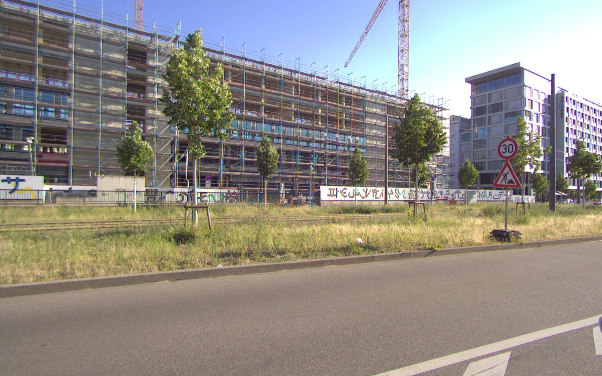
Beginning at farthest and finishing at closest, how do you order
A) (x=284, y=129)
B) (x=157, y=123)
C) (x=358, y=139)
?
(x=358, y=139) → (x=284, y=129) → (x=157, y=123)

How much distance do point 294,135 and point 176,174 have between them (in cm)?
1870

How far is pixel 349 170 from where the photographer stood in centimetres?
3422

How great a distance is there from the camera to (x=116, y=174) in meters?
34.0

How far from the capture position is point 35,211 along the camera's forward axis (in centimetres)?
1898

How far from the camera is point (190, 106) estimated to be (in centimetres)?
922

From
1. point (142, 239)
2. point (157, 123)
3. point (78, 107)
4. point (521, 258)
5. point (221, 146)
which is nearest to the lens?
point (521, 258)

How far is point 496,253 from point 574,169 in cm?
2513

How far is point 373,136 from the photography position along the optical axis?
63503 millimetres

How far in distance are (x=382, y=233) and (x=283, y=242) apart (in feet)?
12.4

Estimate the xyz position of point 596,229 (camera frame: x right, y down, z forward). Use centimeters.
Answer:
(1041, 139, 1174)

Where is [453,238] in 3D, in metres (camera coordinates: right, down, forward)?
(4.09, 1.30, 8.86)

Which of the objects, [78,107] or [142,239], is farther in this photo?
[78,107]

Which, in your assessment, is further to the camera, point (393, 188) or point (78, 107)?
point (393, 188)

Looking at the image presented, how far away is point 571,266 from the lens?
6.64 m

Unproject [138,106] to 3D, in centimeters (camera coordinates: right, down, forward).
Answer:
(-2142, -1033, 4291)

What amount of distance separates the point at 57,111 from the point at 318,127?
118 feet

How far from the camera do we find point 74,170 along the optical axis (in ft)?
120

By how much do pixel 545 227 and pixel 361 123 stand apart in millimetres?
52636

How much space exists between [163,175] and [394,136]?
33.0 m

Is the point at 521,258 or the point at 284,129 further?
the point at 284,129

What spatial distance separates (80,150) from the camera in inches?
1469

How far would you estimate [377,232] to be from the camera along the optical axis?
10.0m
